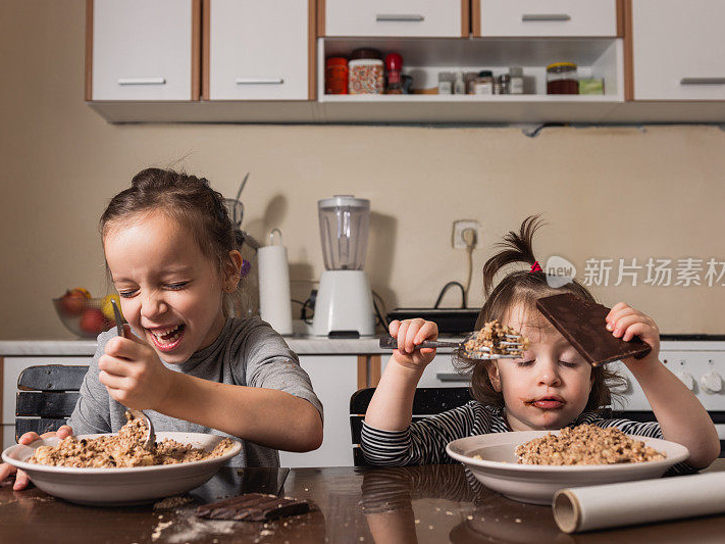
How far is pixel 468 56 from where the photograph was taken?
2.40m

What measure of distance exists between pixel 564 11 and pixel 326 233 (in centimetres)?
105

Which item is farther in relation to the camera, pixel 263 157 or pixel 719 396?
pixel 263 157

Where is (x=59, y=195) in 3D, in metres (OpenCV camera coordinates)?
(-1.10, -0.28, 2.51)

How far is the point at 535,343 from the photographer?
3.40 ft

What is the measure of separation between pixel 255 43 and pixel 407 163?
0.69 meters

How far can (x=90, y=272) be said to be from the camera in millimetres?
2500

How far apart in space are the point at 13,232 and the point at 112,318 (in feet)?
2.56

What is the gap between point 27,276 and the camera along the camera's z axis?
2493 millimetres

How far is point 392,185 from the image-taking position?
2.53m

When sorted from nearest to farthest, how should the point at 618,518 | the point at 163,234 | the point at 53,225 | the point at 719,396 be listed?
the point at 618,518
the point at 163,234
the point at 719,396
the point at 53,225

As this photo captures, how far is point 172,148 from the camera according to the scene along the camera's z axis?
8.27 ft

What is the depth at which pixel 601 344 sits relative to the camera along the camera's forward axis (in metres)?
0.75

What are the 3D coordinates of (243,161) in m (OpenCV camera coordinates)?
(-0.44, -0.40, 2.53)

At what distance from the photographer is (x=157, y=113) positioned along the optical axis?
2392mm

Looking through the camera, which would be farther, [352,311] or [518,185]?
[518,185]

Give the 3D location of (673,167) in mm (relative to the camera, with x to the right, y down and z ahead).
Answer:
(1144, -383, 2540)

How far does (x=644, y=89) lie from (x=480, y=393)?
1450mm

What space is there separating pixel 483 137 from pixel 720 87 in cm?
78

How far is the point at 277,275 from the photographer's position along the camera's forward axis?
7.27 feet

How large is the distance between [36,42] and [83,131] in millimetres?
369

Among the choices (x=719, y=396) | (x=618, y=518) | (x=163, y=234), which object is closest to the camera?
(x=618, y=518)

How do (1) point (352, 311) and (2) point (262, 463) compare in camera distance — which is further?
(1) point (352, 311)
